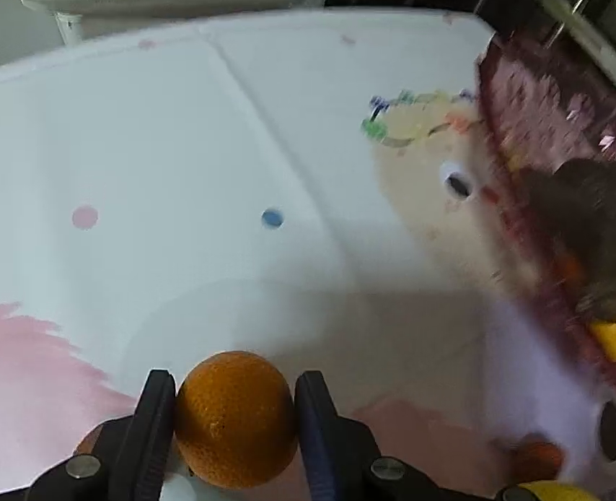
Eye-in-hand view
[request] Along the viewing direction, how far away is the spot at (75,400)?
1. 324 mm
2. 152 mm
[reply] 2. 152 mm
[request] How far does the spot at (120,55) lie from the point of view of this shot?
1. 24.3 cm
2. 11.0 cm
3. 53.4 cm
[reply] 1. 24.3 cm
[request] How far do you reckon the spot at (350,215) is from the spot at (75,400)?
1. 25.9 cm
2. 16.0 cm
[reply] 2. 16.0 cm
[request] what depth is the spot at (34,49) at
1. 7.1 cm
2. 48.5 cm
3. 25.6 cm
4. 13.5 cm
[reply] 2. 48.5 cm
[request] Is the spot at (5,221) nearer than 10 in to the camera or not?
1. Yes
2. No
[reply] 1. Yes
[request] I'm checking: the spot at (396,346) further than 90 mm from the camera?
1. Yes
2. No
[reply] 1. Yes
